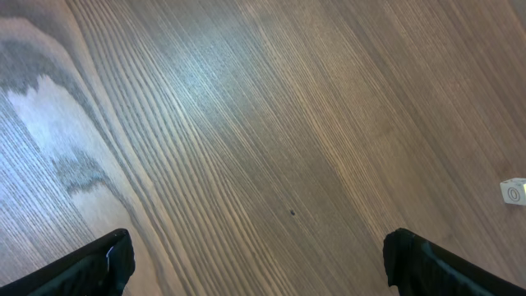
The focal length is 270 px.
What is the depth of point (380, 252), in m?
0.34
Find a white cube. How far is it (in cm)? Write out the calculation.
Pixel: (512, 186)
Edges: (512, 178), (512, 203)
Span in pixels = 203 − 178 = 25 px
Actual span ≈ 3.4 cm
Depth = focal length × actual span / span in pixels = 270 × 3.4 / 25 = 36.7 cm
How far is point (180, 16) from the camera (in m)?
0.32
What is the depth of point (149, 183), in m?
0.30
